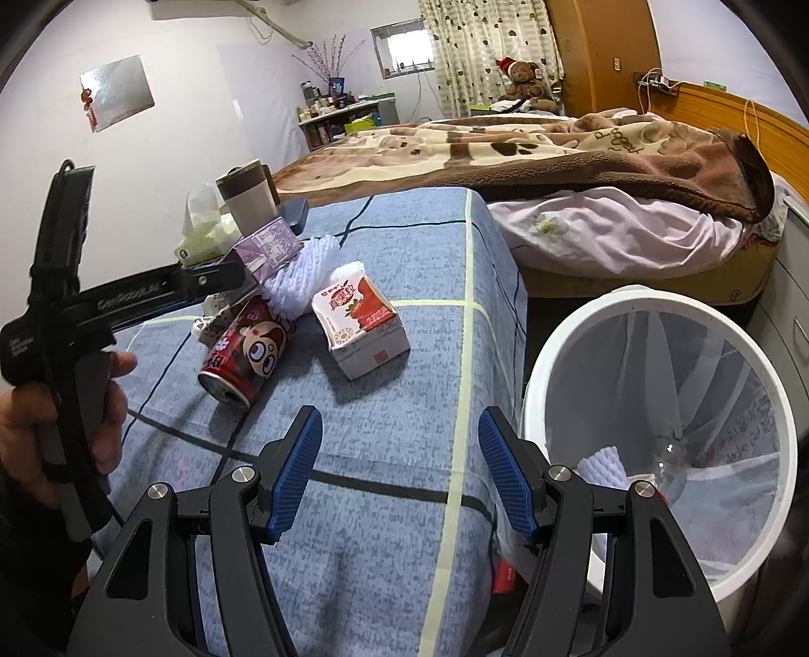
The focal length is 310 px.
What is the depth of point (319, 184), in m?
0.848
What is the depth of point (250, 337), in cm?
21.5
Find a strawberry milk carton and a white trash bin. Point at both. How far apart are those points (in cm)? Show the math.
Strawberry milk carton: pixel (363, 329), depth ≈ 20.5 cm
White trash bin: pixel (644, 370), depth ≈ 22.5 cm
Gap across the image ≈ 26.0 cm
Depth gap = 22.5 − 20.5 = 2.0 cm
Total distance = √(gap across the image² + depth gap²) = √(26.0² + 2.0²) = 26.1 cm
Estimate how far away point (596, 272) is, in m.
0.480
